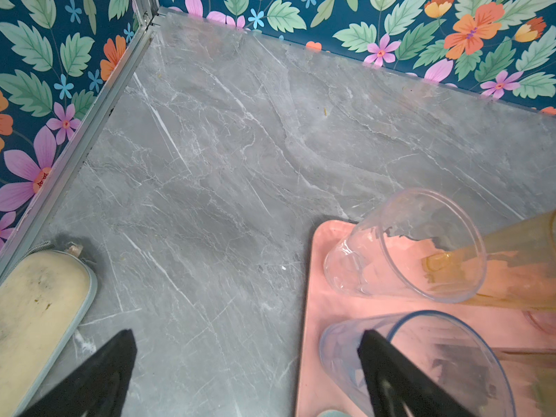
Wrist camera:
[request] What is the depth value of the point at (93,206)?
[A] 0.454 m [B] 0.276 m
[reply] B
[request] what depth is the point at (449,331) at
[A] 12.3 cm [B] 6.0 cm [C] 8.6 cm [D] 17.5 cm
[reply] D
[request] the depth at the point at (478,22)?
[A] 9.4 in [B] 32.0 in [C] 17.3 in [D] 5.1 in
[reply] C
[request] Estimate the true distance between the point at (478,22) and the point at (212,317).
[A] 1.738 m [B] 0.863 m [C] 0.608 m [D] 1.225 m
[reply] C
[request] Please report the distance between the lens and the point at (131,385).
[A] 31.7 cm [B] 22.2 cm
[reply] B
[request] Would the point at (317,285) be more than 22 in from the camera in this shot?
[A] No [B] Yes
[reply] A
